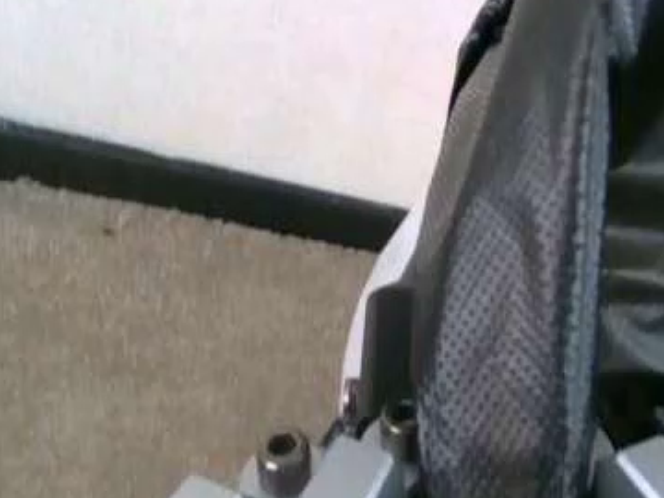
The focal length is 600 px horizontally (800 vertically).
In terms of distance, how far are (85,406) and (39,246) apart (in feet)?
0.410

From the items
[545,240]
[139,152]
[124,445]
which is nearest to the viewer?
[545,240]

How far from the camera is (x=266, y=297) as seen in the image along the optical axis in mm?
593

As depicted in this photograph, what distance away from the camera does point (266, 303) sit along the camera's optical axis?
59.0 cm

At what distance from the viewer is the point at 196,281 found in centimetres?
57.6

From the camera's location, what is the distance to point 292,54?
0.511 m

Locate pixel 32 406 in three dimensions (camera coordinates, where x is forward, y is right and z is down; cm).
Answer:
(47.9, -22.6, 9.1)

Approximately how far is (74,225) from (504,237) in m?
0.547

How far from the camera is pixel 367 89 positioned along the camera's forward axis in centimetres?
53.7

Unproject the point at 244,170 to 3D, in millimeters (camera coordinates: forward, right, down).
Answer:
(591, -82, -56)

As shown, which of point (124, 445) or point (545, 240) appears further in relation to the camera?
point (124, 445)

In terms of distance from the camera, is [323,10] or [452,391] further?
[323,10]

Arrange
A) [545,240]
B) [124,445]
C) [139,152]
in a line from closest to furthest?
[545,240] → [124,445] → [139,152]

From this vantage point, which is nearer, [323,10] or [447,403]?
[447,403]

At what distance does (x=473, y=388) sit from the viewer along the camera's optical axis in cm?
8.0

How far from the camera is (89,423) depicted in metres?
0.485

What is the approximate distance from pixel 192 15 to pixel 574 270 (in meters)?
0.451

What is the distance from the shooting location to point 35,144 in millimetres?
547

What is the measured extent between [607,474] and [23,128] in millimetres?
560

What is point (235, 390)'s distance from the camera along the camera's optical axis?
53.6 centimetres

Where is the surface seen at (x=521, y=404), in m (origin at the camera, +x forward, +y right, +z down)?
(0.076, 0.025, 0.015)

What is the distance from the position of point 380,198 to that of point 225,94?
0.180 meters
